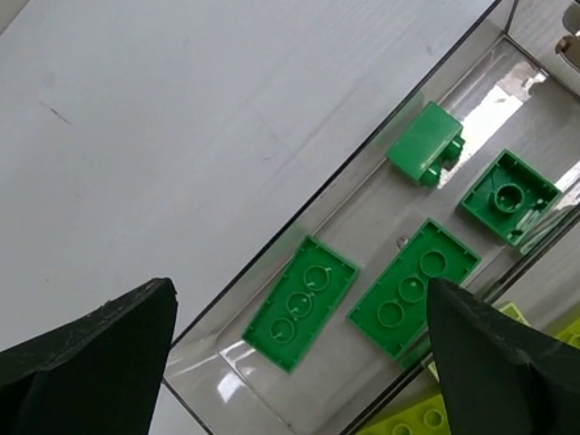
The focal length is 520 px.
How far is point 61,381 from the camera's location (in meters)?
0.087

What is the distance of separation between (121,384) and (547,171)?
212 mm

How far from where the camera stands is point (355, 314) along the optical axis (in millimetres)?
248

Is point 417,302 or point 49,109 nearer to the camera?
point 417,302

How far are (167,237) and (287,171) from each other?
0.076 metres

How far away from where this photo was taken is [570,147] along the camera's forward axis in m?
0.237

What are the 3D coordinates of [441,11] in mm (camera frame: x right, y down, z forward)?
(76, -103, 256)

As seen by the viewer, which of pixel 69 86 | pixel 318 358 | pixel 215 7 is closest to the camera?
pixel 318 358

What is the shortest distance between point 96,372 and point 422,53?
0.720 ft

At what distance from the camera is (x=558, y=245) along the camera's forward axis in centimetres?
23.6

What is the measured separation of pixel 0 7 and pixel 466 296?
314mm

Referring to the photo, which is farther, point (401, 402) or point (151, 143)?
point (151, 143)

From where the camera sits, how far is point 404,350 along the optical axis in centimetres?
24.0

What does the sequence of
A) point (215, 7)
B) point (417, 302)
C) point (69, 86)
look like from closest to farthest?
point (417, 302) → point (215, 7) → point (69, 86)

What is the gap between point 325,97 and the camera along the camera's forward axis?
0.268m

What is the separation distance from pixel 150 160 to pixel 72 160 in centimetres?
5.0

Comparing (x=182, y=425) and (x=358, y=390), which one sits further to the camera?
(x=182, y=425)

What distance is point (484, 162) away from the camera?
0.246m

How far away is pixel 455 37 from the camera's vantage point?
25.4 centimetres

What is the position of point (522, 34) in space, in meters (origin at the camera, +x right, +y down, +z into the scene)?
(0.108, -0.085, 0.234)

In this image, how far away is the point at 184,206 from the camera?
0.285 metres

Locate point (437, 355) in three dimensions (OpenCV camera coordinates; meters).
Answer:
(0.039, 0.037, 0.134)

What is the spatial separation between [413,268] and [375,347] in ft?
0.150
